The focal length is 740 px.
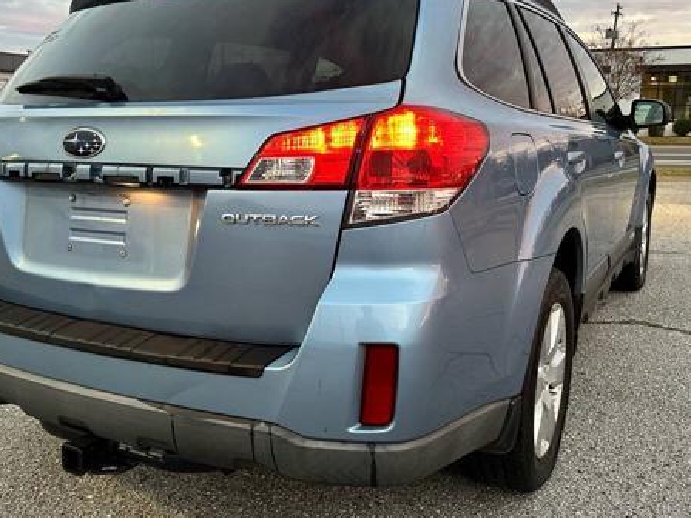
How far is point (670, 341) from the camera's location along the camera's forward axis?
452 cm

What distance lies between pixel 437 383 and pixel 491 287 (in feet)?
1.17

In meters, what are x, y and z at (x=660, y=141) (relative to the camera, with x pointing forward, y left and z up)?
(36.52, -15.37, 5.76)

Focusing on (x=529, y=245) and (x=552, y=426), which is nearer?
(x=529, y=245)

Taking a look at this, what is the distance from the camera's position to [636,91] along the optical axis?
37.9 m

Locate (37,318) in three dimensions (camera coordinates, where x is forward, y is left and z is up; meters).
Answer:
(2.19, 0.93, -0.18)

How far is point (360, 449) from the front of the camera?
1.83 metres

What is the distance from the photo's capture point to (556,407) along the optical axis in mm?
2853

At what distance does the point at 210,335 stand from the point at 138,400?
0.85 feet

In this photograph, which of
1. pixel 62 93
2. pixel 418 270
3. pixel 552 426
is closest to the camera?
pixel 418 270

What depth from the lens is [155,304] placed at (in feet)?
6.63

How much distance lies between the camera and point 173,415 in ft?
6.28

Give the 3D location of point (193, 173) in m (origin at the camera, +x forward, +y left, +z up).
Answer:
(1.93, 0.40, 0.23)

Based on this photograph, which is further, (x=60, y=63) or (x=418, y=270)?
(x=60, y=63)

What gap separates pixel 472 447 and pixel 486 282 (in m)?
0.48

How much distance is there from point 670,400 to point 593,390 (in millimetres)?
348

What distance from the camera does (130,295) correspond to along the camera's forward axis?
205cm

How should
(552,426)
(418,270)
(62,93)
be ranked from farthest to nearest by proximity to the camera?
1. (552,426)
2. (62,93)
3. (418,270)

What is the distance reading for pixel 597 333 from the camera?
15.4ft

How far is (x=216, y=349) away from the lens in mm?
1917

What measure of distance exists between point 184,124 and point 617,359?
3.11m

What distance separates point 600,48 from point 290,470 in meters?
41.3
